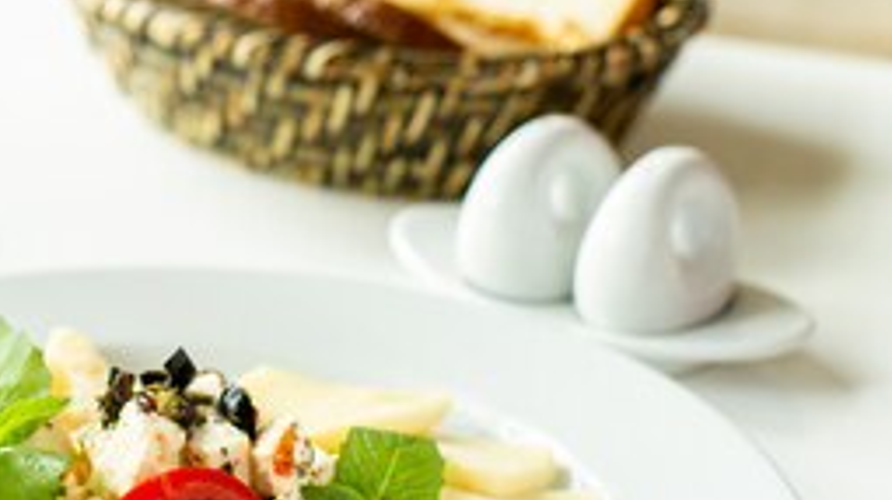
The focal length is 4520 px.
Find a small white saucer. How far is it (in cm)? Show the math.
Position in the image: (669, 354)
Endpoints: (393, 246), (799, 347)
Apparent size = √((799 - 393)² + (347 - 246)²) = 418 px
Real size ≈ 11.9 cm
Distance from the camera = focal length · real size / apparent size = 4520 · 11.9 / 418 = 128.7 cm
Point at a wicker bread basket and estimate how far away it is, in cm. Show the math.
Position in the image: (344, 78)
Endpoints: (92, 36), (631, 120)
Apparent size = √((631 - 92)² + (120 - 36)²) = 546 px
Real size ≈ 16.6 cm
Distance from the camera = focal length · real size / apparent size = 4520 · 16.6 / 546 = 137.4 cm
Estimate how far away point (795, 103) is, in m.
1.500
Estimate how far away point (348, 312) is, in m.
1.269
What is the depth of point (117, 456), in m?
1.133
